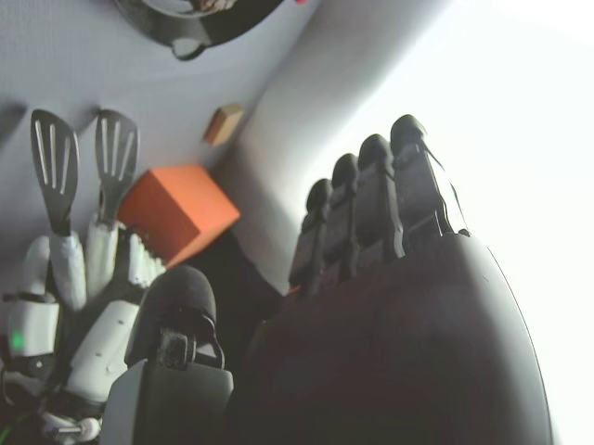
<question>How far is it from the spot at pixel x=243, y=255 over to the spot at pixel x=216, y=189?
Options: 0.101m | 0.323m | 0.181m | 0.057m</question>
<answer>0.181m</answer>
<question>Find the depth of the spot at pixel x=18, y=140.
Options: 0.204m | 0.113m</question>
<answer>0.204m</answer>
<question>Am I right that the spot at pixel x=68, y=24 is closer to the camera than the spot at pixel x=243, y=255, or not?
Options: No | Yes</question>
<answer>Yes</answer>
